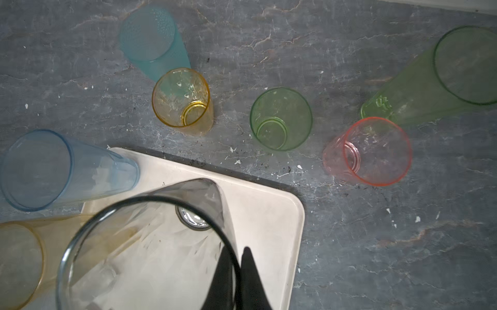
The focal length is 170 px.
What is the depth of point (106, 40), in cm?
37.0
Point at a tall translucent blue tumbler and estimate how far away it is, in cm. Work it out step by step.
Pixel: (151, 42)
Edge pixels: (124, 54), (179, 32)
Size in the image = sqrt((179 - 124)^2 + (54 - 32)^2) = 59 px
Physical size: about 7.8 cm
Distance = focal length * physical size / size in the image = 170 * 7.8 / 59 = 22.5 cm
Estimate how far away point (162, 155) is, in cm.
33.0
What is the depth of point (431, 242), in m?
0.285
